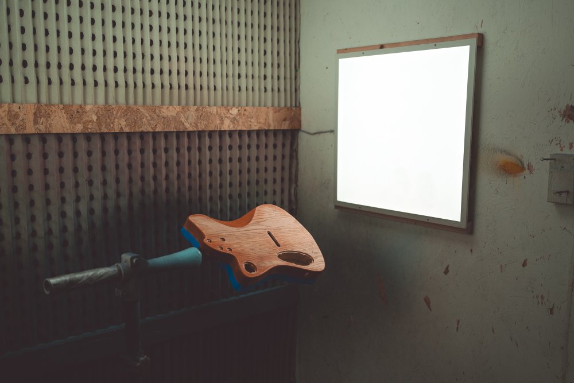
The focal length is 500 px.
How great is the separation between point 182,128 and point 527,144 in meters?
1.61

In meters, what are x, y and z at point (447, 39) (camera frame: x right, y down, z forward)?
(0.74, -0.70, 2.29)

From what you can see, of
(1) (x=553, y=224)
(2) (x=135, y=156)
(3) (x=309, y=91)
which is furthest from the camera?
(3) (x=309, y=91)

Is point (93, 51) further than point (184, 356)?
No

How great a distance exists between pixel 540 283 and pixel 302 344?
1.60m

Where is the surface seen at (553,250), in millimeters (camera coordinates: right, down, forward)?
(1100, 242, 2057)

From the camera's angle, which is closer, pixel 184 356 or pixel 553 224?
pixel 553 224

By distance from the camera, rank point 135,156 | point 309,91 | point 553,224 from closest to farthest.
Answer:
1. point 553,224
2. point 135,156
3. point 309,91

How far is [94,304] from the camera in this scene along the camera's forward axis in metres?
2.35

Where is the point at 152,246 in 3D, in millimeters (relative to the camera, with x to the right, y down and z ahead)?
(-679, 275, 2516)

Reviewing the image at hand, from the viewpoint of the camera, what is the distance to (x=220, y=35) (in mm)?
2674

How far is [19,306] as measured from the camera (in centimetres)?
217

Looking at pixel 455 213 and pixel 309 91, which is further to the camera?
pixel 309 91

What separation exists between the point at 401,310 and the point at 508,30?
1.46 meters

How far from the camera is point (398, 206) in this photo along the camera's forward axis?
256cm

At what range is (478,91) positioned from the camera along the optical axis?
7.31ft

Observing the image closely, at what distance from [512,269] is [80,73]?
6.88 ft

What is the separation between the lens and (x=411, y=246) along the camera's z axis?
2580 mm

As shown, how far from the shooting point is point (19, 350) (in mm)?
2174

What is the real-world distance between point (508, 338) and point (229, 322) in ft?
4.81

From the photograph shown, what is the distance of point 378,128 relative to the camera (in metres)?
2.61

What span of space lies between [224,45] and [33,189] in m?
1.21

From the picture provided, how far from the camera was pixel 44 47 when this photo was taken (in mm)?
2123
